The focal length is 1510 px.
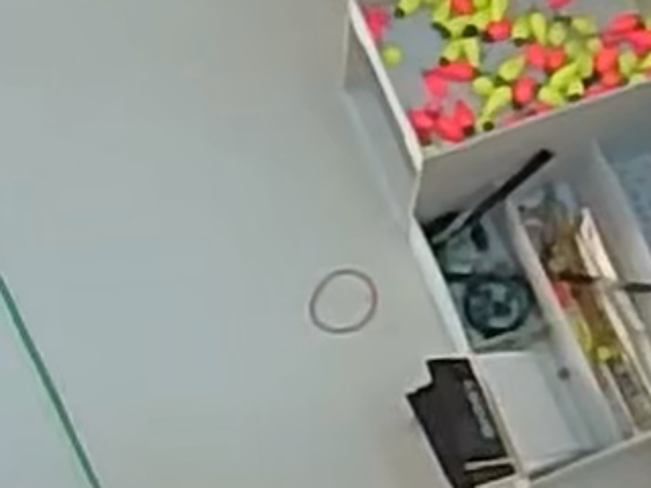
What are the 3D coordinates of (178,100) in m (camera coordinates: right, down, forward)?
(-0.076, -0.074, 0.777)

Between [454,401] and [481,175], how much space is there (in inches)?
4.45

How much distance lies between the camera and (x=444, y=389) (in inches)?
26.26

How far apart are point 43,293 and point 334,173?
0.16 metres

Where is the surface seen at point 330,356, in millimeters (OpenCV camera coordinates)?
(2, 54, 732)

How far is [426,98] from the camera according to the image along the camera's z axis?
26.94 inches

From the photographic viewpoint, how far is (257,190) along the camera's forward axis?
0.76 metres

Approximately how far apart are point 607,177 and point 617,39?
0.07m

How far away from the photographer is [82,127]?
770 millimetres

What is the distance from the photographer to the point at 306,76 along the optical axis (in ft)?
2.55

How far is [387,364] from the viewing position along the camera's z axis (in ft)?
2.39

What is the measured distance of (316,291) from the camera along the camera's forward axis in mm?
740

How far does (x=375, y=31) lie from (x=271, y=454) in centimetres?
20.5

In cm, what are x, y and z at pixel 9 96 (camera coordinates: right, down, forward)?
(-16.3, -7.6, 77.4)

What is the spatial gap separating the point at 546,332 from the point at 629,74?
0.13 m

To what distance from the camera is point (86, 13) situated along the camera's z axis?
0.79 m

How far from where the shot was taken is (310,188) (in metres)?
0.76

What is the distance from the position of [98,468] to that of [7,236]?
0.12 metres
